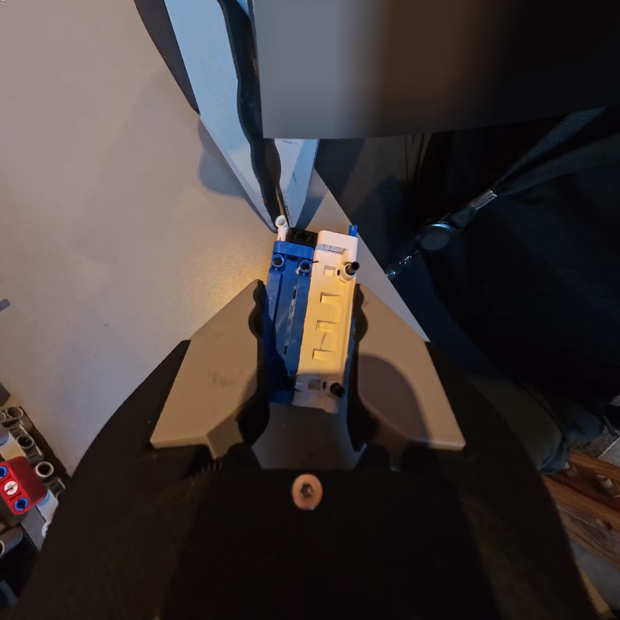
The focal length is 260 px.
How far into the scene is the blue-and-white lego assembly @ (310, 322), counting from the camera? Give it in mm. Approximately 142 millimeters.
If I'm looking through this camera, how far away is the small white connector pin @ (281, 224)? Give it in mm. I'd say 152 millimeters.
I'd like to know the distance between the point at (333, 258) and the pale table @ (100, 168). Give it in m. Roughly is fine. Close to 0.15 meters.
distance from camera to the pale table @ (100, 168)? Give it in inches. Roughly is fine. It's 6 inches away.
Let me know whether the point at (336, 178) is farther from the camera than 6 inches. yes
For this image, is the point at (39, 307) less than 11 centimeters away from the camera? no
